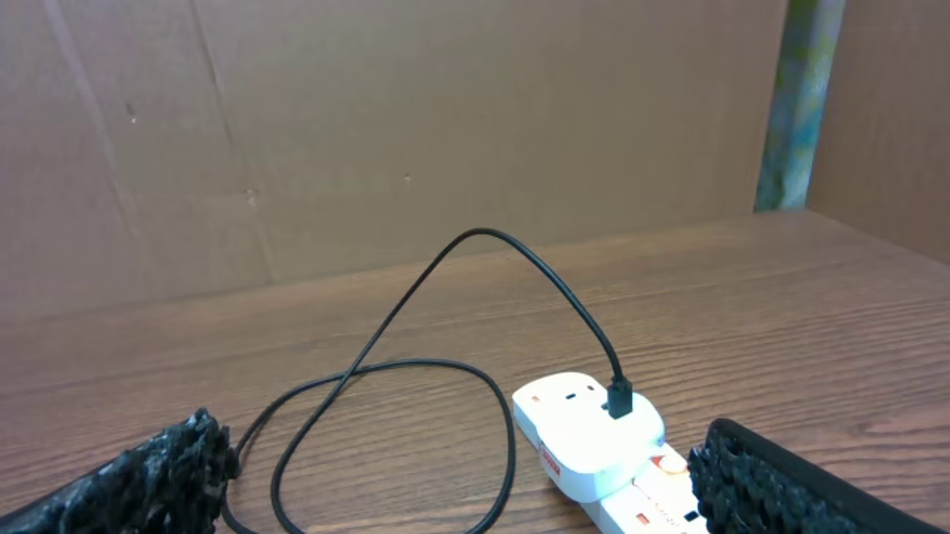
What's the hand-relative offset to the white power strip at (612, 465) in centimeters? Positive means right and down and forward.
+7.4, +12.9, +11.5
